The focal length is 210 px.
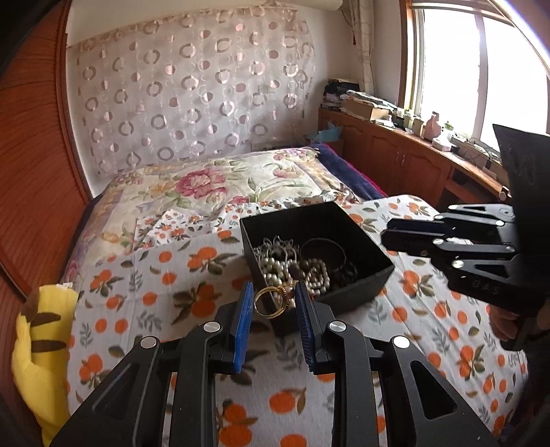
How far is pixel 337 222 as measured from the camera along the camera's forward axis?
10.52 inches

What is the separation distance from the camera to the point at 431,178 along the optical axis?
106.0cm

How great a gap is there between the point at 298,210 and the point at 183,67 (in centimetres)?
189.5

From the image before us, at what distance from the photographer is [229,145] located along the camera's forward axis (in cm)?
190.4

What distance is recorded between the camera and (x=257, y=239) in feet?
0.86

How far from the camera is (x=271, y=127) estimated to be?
191.3 centimetres

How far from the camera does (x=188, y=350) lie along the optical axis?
6.4 cm

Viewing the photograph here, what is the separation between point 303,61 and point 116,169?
82.53 inches

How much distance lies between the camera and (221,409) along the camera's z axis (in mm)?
132

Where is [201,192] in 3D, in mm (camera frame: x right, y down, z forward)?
(-343, -196, 943)

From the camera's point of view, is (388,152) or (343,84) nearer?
(388,152)

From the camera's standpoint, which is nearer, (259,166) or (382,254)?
(382,254)

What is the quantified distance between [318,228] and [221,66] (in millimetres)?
1900

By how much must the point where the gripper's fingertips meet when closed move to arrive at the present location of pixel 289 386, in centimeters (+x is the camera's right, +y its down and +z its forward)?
(1.3, 10.0, 2.1)

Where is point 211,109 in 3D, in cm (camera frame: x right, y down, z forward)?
(-56.8, -112.8, 162.0)

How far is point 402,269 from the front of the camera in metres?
0.25

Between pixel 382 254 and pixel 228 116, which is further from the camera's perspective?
pixel 228 116

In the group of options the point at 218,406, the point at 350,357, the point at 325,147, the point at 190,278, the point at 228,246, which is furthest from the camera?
the point at 325,147

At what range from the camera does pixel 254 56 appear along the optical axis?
4.614 feet

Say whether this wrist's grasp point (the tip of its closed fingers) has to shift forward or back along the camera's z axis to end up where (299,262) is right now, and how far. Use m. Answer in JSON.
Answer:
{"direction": "forward", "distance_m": 0.106}

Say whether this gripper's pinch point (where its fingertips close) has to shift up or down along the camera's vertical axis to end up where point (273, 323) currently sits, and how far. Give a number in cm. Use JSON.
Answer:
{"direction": "down", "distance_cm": 4.9}

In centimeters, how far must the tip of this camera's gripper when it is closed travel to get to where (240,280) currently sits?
12.3

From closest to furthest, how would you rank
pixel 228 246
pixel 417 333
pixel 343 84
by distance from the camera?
1. pixel 417 333
2. pixel 228 246
3. pixel 343 84

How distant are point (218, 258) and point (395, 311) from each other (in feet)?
0.76

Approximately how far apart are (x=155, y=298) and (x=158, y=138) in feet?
6.22

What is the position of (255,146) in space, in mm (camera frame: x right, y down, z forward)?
(-192, -885, 2006)

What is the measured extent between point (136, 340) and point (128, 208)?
0.84 meters
